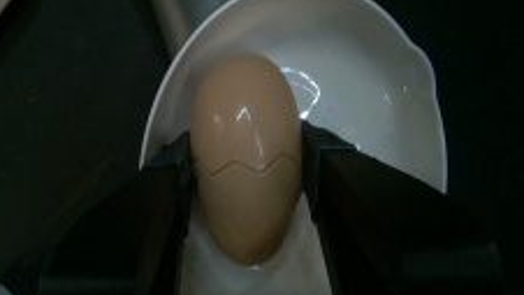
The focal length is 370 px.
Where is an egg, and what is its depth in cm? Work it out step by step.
Location: (244, 119)
Opposite edges: (193, 159), (300, 159)
Apparent size = 300 - 193 = 107 px
True size ≈ 3.7 cm
Depth = focal length × true size / apparent size = 370 × 3.7 / 107 = 12.8 cm
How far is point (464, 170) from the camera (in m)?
0.171
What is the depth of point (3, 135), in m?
0.153
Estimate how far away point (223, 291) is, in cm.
15.0
